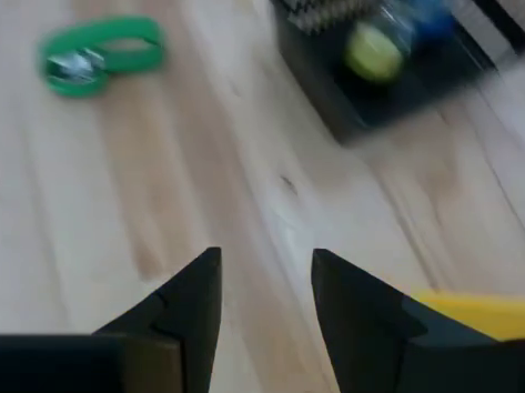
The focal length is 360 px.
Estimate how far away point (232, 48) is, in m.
0.256
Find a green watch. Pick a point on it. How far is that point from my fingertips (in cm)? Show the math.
Where the fingertips would meet: pixel (268, 263), depth ≈ 10.9 cm
Green watch: pixel (79, 62), depth ≈ 22.8 cm
Forward = object depth - fingertip depth = 22.8 - 10.9 = 11.9 cm
Right of the fingertips ≈ -10.8 cm
Down from the fingertips ≈ -10.7 cm
Straight-line distance = √(forward² + right² + down²) = √(11.9² + (-10.8)² + (-10.7)²) = 19.3 cm
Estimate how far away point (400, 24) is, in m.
0.228
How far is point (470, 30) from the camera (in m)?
0.246
